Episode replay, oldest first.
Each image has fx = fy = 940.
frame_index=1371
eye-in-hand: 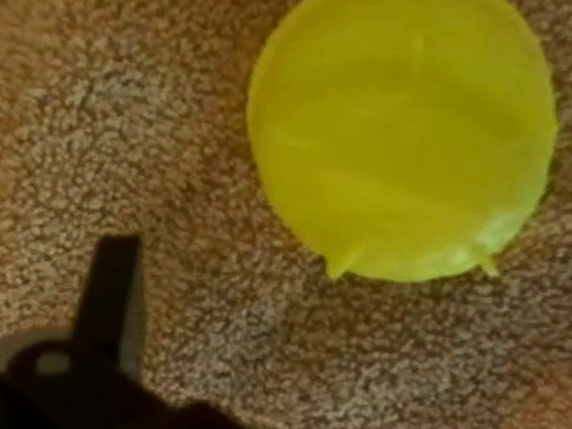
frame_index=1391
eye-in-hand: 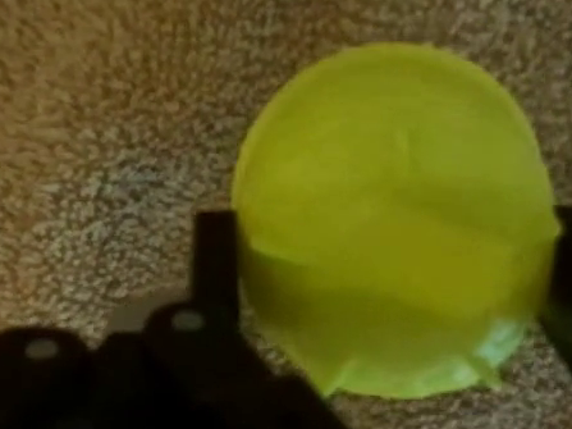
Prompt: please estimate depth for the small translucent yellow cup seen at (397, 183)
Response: 14.5 centimetres

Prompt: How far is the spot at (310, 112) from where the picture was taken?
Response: 15.0 centimetres

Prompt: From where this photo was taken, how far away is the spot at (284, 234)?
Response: 14.8 centimetres

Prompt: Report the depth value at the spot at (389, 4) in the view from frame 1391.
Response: 17.5 centimetres

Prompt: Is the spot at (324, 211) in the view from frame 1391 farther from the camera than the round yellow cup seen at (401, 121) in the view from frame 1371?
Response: no

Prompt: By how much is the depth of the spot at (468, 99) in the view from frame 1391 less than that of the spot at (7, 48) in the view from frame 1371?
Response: 3.9 centimetres

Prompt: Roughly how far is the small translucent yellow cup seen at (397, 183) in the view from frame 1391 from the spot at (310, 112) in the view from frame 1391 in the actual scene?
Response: 1.8 centimetres

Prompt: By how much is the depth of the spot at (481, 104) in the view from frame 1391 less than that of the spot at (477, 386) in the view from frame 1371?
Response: 6.8 centimetres

